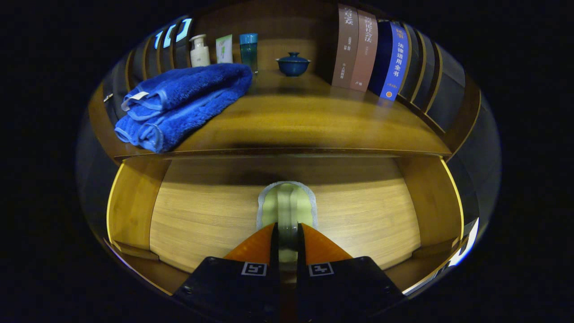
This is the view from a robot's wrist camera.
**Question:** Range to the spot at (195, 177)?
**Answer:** 0.218 m

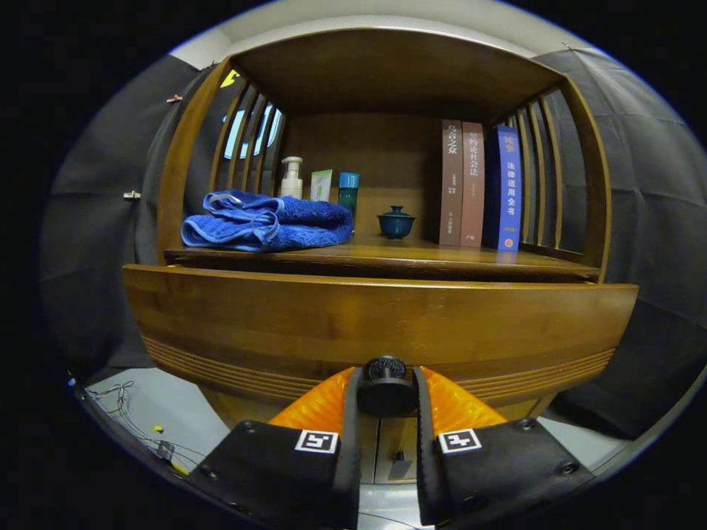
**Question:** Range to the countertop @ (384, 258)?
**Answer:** 0.205 m

